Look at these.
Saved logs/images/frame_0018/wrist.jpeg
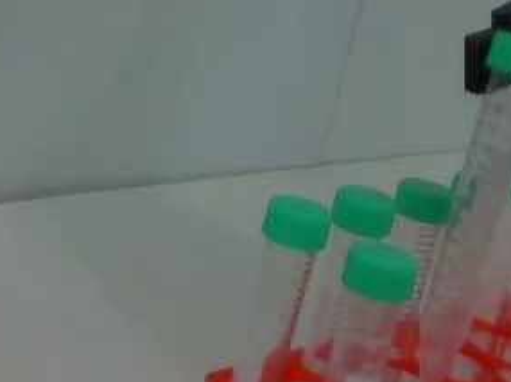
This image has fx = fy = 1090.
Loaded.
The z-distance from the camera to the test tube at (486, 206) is 14.4 in.
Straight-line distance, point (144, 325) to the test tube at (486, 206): 7.7 in.
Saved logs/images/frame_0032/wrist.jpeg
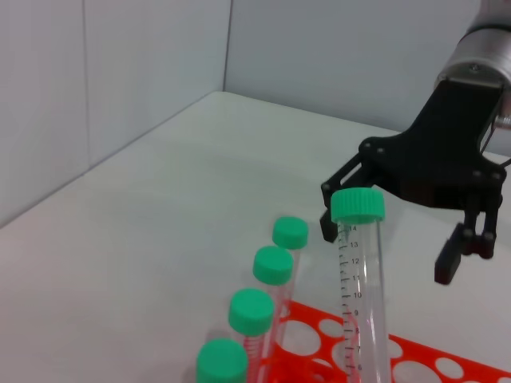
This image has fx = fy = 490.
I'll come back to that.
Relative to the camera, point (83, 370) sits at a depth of 12.5 in.
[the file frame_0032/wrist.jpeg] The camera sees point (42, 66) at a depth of 16.7 in.
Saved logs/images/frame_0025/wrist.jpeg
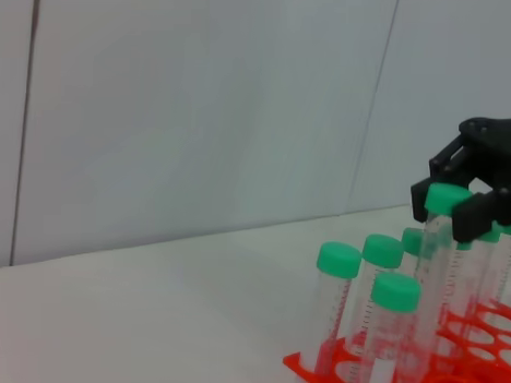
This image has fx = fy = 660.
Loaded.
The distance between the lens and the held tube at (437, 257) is 13.0 in.
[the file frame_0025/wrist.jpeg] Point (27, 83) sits 18.6 in from the camera.
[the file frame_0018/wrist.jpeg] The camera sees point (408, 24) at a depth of 31.4 in.
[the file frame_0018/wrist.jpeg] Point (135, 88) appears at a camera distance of 25.2 in.
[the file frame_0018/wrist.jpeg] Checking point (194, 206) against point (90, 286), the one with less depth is point (90, 286).
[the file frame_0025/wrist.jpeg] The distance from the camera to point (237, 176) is 24.9 in.
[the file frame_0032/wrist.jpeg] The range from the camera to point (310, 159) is 25.2 in.
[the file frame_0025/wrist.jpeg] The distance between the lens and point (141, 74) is 20.6 in.
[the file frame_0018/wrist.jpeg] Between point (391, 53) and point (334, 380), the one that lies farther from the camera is point (391, 53).
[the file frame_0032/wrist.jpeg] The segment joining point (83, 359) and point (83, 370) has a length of 0.4 in.
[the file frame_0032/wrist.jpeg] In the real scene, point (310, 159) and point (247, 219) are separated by 7.1 in, point to point.
